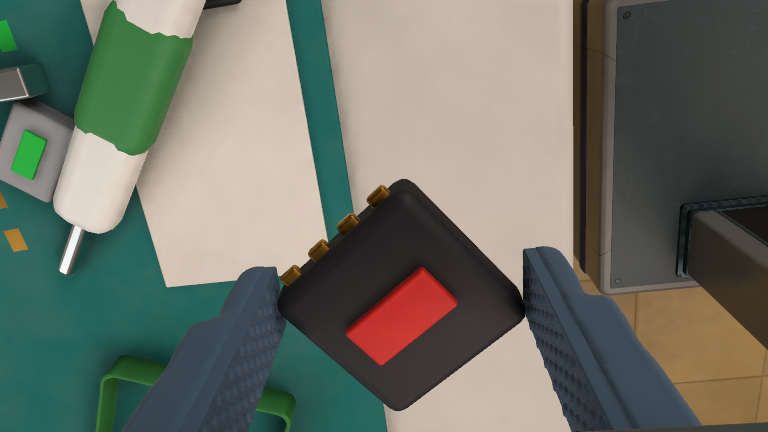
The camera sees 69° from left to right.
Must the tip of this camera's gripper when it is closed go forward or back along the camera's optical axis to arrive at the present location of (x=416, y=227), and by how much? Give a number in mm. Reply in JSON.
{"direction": "back", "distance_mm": 24}

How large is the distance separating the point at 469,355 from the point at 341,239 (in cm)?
4.7

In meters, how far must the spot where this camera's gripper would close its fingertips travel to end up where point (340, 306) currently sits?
0.023

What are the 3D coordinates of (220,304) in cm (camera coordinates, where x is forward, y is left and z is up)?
(40.2, 11.8, -6.4)

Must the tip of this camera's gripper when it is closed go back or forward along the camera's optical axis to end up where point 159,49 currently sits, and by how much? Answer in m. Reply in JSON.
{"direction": "forward", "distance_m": 0.135}

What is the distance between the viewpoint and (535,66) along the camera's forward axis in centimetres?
34.2

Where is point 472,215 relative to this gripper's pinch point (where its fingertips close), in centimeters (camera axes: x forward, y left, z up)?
(21.6, -5.5, 2.1)

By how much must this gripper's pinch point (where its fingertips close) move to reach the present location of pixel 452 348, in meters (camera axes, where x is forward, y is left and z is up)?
(-0.012, -0.014, -0.015)

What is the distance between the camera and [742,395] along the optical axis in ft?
4.375

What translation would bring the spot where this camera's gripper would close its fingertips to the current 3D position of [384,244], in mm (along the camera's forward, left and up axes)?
(-22, 5, 14)

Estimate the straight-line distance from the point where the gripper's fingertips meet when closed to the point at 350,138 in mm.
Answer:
213

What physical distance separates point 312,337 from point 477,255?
5.0 cm

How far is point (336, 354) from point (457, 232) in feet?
0.154

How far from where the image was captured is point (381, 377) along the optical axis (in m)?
0.155

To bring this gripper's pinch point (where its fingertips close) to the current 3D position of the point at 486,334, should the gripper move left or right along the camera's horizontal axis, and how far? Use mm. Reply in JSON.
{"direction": "right", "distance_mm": 22}

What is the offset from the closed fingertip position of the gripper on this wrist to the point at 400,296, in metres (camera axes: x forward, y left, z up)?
(-0.020, 0.001, 0.000)

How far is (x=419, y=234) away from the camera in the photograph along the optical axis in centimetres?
13.9

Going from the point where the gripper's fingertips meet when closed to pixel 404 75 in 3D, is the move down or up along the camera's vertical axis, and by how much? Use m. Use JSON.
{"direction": "up", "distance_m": 0.108}

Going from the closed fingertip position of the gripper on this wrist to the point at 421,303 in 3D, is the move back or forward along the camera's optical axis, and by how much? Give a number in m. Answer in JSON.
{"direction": "back", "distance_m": 0.020}

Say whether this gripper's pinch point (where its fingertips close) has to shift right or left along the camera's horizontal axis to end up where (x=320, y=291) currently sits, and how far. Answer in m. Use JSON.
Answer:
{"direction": "left", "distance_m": 0.021}
